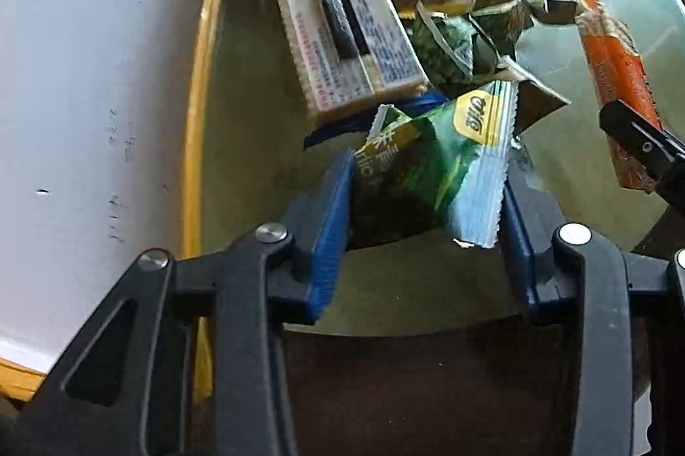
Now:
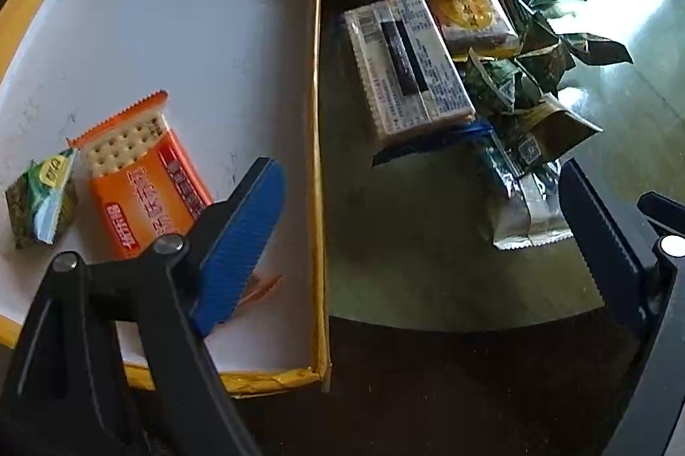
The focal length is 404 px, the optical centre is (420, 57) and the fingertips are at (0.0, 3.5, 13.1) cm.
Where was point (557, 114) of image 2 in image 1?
[522, 84]
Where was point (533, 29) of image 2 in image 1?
out of view
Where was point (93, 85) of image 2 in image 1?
out of view
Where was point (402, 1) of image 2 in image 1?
out of view
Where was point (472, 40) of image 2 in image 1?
out of view
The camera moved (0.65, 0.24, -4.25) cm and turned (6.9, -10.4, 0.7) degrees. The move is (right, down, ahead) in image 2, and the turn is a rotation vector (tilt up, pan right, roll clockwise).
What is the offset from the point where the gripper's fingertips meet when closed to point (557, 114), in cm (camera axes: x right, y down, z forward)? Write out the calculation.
Match in image 1: (522, 84)
Lens distortion: too large to triangulate
Estimated depth ≈ 23.3 cm
Right of the camera ≈ 8.3 cm
Down from the camera ≈ 3.5 cm
Offset = (right, down, depth) - fingertips = (8.3, 3.5, 23.3) - (0.0, 3.5, 13.1) = (8.3, 0.0, 10.2) cm
Would the fingertips close on that exact spot? no
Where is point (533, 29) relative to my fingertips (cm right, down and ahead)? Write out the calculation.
Match in image 1: out of view, so can't triangulate
Estimated depth ≈ 29.9 cm
Right of the camera ≈ 8.6 cm
Down from the camera ≈ -2.1 cm
Offset = (right, down, depth) - fingertips = (8.6, -2.1, 29.9) - (0.0, 3.5, 13.1) = (8.6, -5.6, 16.8) cm
Would the fingertips close on that exact spot? no
